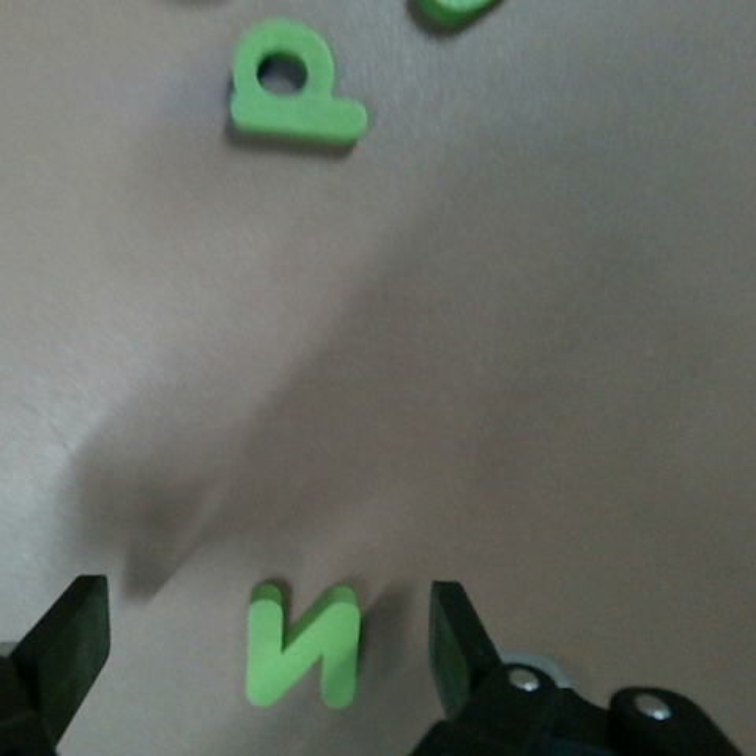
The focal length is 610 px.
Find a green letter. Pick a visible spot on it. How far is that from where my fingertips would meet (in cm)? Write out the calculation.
Where the fingertips would meet: at (269, 615), depth ≈ 16.4 cm
Green letter: at (325, 633), depth ≈ 16.3 cm
Ahead = object depth − fingertip depth = 16.3 − 16.4 = -0.1 cm
Right of the fingertips ≈ 1.5 cm
Down from the fingertips ≈ 0.4 cm
Distance = √(ahead² + right² + down²) = √((-0.1)² + 1.5² + 0.4²) = 1.6 cm
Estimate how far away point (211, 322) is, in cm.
15.6
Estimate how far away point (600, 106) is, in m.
0.15
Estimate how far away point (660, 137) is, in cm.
15.6
